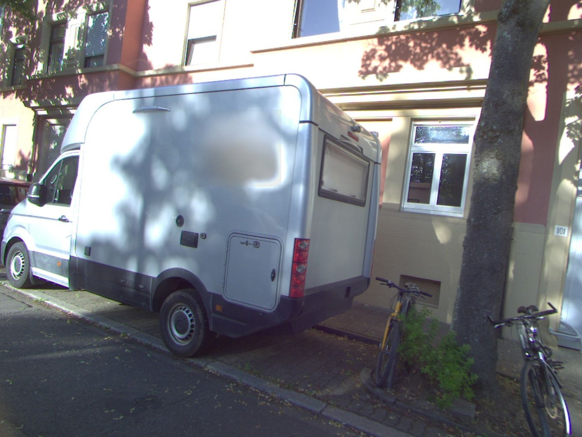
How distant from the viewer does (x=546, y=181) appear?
5571 millimetres

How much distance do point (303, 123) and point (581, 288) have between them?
218 inches

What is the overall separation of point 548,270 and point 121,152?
6411 millimetres

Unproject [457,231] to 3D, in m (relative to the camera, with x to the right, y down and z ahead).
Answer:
(2.95, 0.22, 6.18)

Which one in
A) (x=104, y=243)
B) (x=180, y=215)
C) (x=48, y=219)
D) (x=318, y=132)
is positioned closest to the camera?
(x=318, y=132)

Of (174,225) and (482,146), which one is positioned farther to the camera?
(174,225)

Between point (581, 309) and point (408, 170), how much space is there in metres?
3.62

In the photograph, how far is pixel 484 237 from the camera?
345 cm

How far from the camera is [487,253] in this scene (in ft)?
11.3

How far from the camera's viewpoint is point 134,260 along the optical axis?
14.0 feet

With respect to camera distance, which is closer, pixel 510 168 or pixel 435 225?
pixel 510 168

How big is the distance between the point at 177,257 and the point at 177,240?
0.59 ft

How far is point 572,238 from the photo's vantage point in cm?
551

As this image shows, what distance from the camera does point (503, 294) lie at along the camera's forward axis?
3442 millimetres

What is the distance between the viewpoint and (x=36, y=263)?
548 centimetres

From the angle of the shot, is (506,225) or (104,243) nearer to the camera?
(506,225)

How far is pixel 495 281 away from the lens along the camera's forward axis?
3.39m

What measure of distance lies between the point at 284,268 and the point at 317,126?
1239 millimetres

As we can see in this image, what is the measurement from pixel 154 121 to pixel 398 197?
4.53 m

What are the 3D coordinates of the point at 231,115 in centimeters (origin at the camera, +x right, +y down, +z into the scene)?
(-58, -97, 360)

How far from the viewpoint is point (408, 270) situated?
21.6 feet

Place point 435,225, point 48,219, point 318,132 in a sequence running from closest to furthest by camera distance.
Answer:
point 318,132, point 48,219, point 435,225

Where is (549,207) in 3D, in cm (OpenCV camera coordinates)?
(415, -17, 554)
